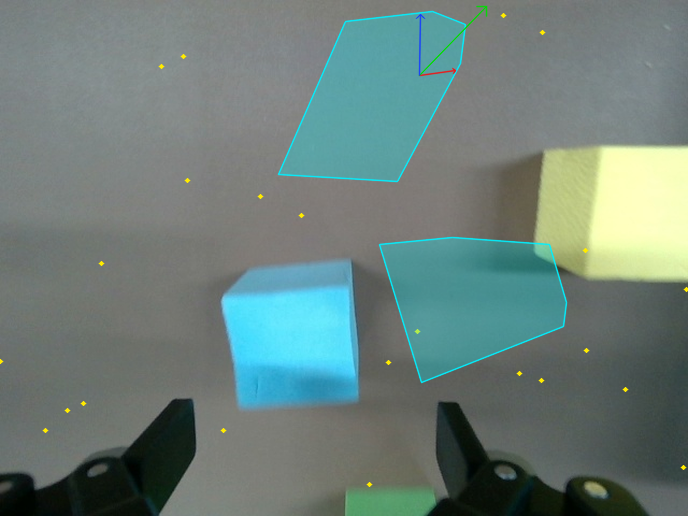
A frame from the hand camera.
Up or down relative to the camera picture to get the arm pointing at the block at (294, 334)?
up
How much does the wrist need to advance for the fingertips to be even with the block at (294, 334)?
1.3 inches
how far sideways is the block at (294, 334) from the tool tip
left: 0.5 inches
